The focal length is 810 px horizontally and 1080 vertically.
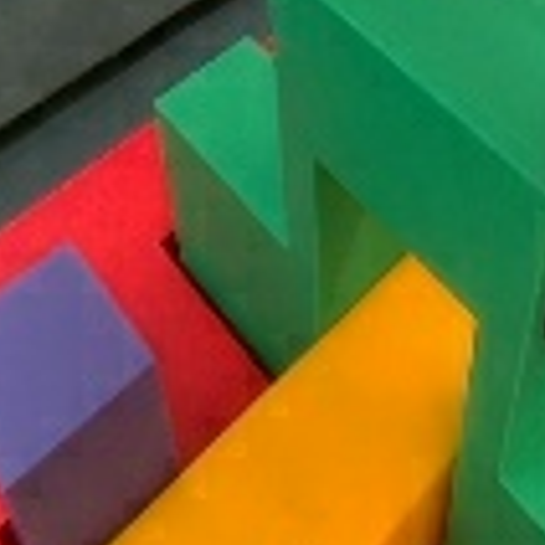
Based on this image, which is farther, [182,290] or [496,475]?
[182,290]

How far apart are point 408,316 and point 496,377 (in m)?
0.05

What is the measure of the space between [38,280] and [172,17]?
0.24 meters

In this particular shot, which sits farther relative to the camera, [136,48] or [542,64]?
[136,48]

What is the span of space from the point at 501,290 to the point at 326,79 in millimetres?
42

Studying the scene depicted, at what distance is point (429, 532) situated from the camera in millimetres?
177

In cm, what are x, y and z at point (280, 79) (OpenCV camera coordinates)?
(0.2, -2.7, 15.5)

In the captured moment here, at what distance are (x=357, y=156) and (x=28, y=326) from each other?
0.07 metres

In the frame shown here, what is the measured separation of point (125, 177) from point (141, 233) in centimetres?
1.9

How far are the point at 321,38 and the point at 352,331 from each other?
2.40 inches

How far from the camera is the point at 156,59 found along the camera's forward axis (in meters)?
0.37

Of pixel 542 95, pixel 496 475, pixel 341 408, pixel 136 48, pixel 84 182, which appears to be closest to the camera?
pixel 542 95

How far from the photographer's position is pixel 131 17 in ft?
1.18

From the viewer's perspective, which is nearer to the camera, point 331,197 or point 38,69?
point 331,197

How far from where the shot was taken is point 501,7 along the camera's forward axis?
5.09 inches

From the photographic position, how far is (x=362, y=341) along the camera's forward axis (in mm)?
181

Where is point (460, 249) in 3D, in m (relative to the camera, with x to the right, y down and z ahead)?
(0.030, -0.003, 0.128)

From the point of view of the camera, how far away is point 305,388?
176 mm

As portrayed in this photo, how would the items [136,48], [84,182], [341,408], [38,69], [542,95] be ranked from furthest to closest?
[136,48]
[38,69]
[84,182]
[341,408]
[542,95]

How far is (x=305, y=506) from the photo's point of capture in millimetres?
161

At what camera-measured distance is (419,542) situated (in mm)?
175

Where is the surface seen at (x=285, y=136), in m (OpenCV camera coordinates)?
(0.003, -0.020, 0.162)

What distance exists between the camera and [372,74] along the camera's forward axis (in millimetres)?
130
